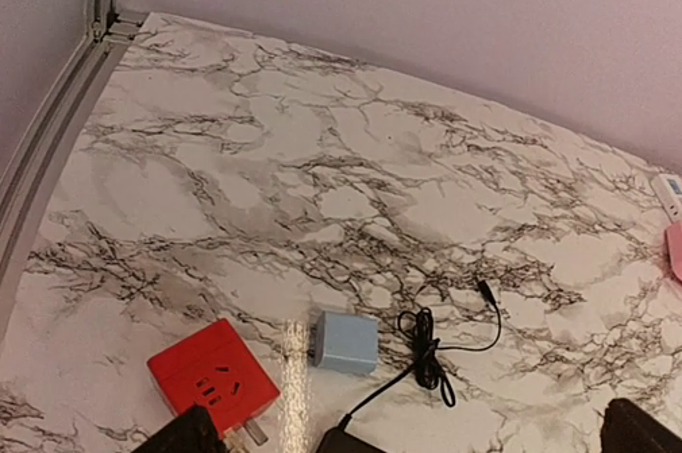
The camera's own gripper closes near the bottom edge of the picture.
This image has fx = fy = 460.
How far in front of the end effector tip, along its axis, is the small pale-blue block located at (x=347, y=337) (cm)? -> 18.7 cm.
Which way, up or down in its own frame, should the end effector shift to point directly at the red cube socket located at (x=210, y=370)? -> Down.
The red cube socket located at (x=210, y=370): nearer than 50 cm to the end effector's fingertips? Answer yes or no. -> Yes.
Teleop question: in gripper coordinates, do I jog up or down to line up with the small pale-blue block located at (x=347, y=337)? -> Down.
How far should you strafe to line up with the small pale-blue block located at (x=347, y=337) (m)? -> Left by 0.044 m.
